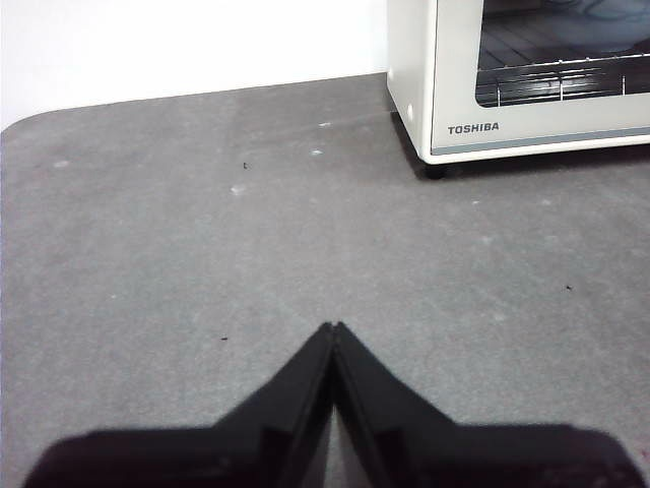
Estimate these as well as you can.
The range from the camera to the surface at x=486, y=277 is 309 millimeters.
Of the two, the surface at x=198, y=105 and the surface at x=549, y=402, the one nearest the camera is the surface at x=549, y=402.
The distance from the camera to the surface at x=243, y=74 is 676 millimeters.
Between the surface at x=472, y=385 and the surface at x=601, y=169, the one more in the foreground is the surface at x=472, y=385.
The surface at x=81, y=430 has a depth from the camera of 240 millimeters.
